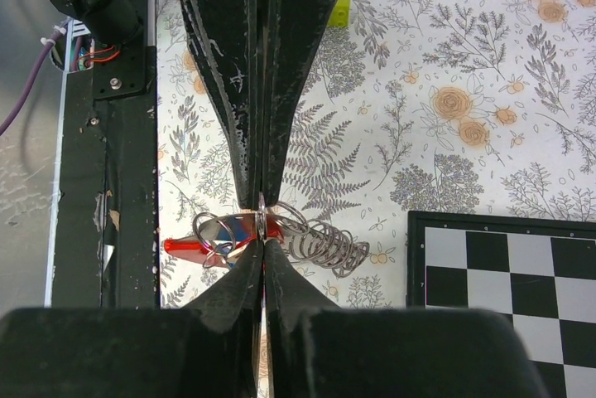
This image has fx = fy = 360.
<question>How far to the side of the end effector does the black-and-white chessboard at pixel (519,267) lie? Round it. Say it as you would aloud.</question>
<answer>nine inches to the right</answer>
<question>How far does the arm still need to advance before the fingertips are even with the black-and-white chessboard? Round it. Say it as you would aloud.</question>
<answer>three inches</answer>
